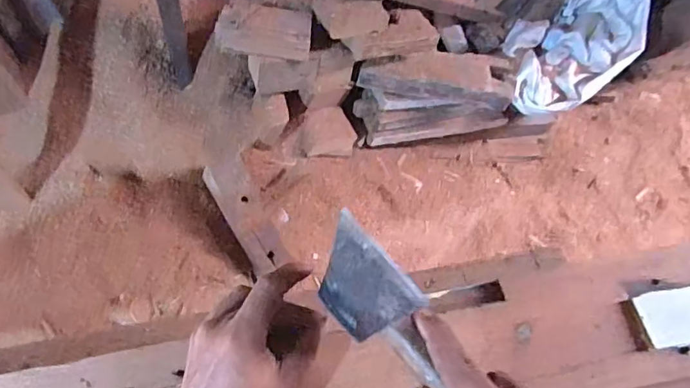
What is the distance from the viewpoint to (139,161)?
1.096 m

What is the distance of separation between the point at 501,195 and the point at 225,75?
0.853 m

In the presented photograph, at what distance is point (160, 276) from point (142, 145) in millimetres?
302

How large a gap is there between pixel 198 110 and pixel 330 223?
407 millimetres

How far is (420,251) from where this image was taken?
137.4cm

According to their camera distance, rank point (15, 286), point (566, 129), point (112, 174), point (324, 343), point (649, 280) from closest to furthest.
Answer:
point (324, 343) → point (649, 280) → point (15, 286) → point (112, 174) → point (566, 129)

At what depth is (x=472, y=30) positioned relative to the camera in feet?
4.558

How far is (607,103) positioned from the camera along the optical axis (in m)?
1.605

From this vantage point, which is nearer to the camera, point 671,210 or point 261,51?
point 261,51

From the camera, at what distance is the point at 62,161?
1078 mm

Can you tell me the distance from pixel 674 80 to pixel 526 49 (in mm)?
598

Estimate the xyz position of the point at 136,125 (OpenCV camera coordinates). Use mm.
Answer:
(-469, -155, 1090)

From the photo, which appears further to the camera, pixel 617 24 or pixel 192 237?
pixel 617 24

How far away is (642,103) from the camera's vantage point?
1.635 meters

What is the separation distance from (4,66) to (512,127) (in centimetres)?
128.1

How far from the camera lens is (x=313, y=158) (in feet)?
4.023

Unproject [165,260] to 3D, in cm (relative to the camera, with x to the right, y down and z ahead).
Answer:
(-37.7, 13.9, 102.7)

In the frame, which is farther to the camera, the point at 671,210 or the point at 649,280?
the point at 671,210

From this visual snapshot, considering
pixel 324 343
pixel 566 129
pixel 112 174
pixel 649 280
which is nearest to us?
pixel 324 343

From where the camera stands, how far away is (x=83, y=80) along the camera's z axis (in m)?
1.051

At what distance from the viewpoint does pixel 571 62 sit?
1.326 metres

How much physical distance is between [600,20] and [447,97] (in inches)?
17.60

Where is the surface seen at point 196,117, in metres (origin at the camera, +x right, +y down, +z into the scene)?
(-0.335, -0.173, 1.113)
